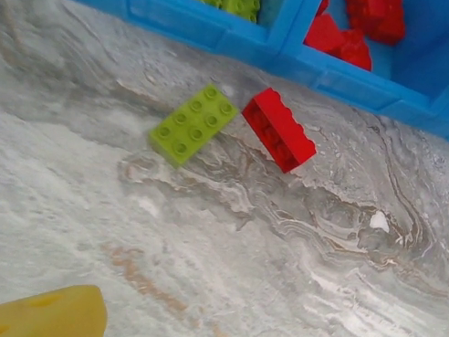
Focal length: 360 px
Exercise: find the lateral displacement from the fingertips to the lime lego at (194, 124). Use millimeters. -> Probably 64 millimeters left.
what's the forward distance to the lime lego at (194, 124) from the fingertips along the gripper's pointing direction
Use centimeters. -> About 18.4 centimeters, forward only.
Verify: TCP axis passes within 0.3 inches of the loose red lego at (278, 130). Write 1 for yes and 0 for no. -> 0
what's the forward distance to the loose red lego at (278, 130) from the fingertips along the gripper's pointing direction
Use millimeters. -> I'd say 194 millimeters.
